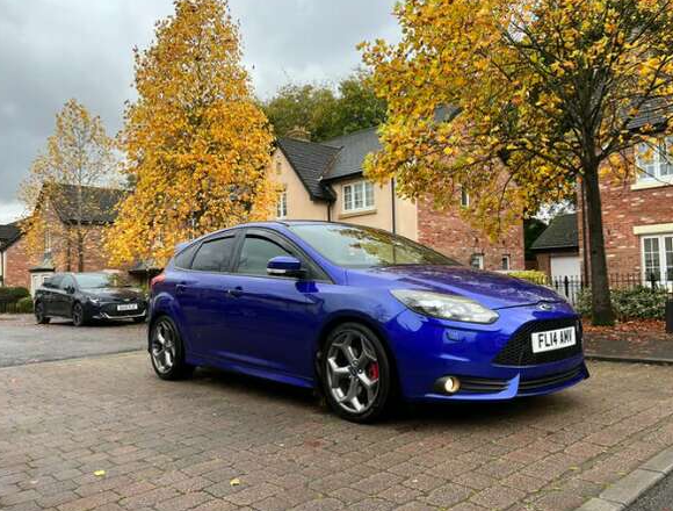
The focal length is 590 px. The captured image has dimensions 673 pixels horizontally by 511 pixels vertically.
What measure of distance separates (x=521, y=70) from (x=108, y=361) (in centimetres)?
862

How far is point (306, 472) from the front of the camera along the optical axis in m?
3.54

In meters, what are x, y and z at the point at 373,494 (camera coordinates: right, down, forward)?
(0.20, 1.27, 3.16)

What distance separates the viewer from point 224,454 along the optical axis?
3.94 meters

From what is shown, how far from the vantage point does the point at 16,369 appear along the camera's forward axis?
8079mm

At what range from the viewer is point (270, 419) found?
4.80 metres

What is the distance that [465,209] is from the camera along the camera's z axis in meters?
13.0

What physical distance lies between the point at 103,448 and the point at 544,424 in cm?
318

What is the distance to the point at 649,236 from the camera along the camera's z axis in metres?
16.8

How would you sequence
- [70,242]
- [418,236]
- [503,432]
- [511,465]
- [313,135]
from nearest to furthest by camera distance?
[511,465], [503,432], [418,236], [70,242], [313,135]

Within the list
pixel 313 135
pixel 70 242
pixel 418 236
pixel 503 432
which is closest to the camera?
pixel 503 432

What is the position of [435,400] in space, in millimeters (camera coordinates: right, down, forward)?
(697, 1015, 4149)

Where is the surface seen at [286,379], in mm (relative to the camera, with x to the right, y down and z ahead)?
(-432, 1059, 5084)

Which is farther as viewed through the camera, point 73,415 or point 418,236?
point 418,236

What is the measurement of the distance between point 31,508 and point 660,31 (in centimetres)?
1122

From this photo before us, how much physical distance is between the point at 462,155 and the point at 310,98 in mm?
35782

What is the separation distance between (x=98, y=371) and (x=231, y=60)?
40.3 ft

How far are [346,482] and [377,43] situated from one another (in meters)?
9.19

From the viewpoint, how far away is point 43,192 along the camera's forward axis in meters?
29.5

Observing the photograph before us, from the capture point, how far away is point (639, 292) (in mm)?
13202

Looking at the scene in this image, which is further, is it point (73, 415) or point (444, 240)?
point (444, 240)

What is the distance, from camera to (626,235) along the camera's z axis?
17.2 m

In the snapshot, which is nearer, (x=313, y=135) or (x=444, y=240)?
(x=444, y=240)
